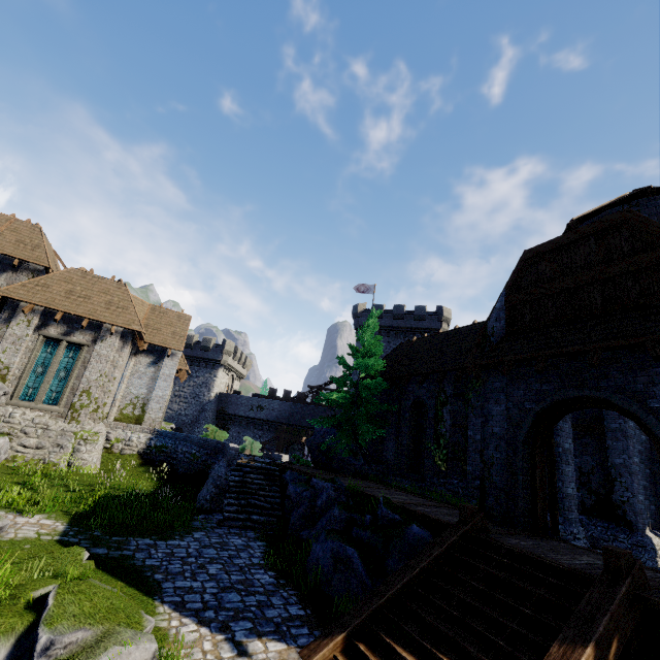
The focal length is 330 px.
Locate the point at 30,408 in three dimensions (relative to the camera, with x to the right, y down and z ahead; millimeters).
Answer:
(-15376, 4049, 16938)

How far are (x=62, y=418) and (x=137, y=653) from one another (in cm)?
1703

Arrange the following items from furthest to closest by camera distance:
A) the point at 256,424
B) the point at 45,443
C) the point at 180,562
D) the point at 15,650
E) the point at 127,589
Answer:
the point at 256,424 > the point at 45,443 > the point at 180,562 > the point at 127,589 > the point at 15,650

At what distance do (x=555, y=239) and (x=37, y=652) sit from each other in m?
15.0

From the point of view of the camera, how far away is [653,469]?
50.4 ft

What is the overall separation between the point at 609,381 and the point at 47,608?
12.3 metres

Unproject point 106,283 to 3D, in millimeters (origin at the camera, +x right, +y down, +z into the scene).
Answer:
(-14144, -2973, 20906)

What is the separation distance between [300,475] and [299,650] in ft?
33.4

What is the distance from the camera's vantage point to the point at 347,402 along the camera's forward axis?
19047 millimetres

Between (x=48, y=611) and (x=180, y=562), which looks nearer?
(x=48, y=611)

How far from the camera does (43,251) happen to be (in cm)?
2119

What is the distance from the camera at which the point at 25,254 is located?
66.8ft

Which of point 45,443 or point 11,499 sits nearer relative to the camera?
point 11,499

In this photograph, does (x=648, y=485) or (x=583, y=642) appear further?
(x=648, y=485)

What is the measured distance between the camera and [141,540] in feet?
31.3

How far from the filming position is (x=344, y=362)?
63.5 feet

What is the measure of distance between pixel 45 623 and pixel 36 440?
1606 cm

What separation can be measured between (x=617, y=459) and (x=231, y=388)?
146 feet

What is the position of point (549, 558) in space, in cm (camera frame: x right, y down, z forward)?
(425, 443, 641)

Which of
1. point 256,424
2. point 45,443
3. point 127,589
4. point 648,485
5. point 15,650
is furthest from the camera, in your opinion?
point 256,424

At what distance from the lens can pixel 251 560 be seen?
371 inches

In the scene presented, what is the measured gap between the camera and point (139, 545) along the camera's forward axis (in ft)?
30.3

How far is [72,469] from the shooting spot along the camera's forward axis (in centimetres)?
1628
